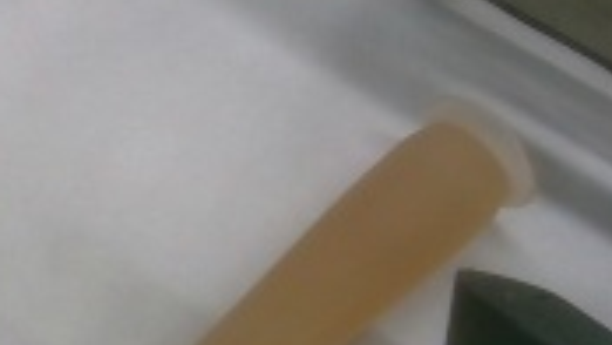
Question: For this image, determine the depth of the spoon at x=307, y=318.
[A] 77 millimeters
[B] 113 millimeters
[C] 167 millimeters
[D] 52 millimeters
Answer: B

Question: I want the one farther from the camera, the surface at x=124, y=265 or the surface at x=487, y=29.
[A] the surface at x=487, y=29
[B] the surface at x=124, y=265
Answer: A

Question: Next, the distance between the spoon at x=307, y=318 and the surface at x=557, y=29.
[A] 93 millimeters
[B] 64 millimeters
Answer: B

Question: Range to the surface at x=43, y=121?
[A] 512 millimeters
[B] 65 millimeters
[C] 257 millimeters
[D] 129 millimeters
Answer: D

Question: Any idea how far the surface at x=497, y=318 is from the surface at x=487, y=29?
[A] 8 millimeters
[B] 34 millimeters
[C] 68 millimeters
[D] 17 millimeters
Answer: C

Question: How far from the surface at x=43, y=121 is the surface at x=483, y=128?
[A] 18 millimeters
[B] 75 millimeters
[C] 9 millimeters
[D] 37 millimeters
Answer: B

Question: What's the distance from my viewpoint to the surface at x=497, y=318?
[A] 45 millimeters
[B] 11 millimeters
[C] 22 millimeters
[D] 91 millimeters
Answer: D

Question: Estimate the real-world distance between the surface at x=124, y=265 and the surface at x=5, y=265.
Answer: 20 millimeters.

